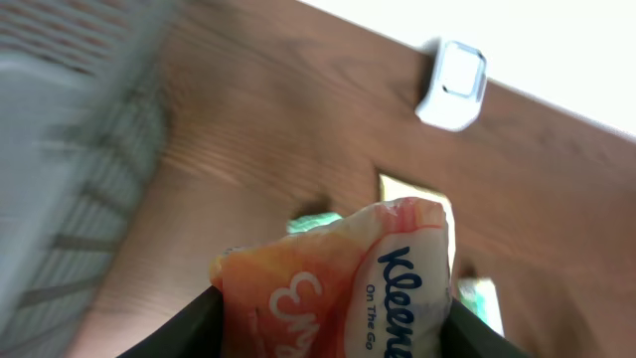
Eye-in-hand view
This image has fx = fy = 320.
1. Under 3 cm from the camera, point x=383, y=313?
no
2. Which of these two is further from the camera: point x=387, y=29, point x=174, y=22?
The more distant is point x=387, y=29.
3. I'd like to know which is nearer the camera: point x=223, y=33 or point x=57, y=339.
Point x=57, y=339 is nearer the lens.
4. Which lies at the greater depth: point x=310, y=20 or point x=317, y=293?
I think point x=310, y=20.
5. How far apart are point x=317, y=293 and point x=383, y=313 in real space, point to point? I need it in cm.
Somewhere around 1.5 cm.
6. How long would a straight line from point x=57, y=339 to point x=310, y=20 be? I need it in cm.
It's about 56.2 cm.
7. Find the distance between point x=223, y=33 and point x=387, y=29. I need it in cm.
Around 29.1 cm, point to point.
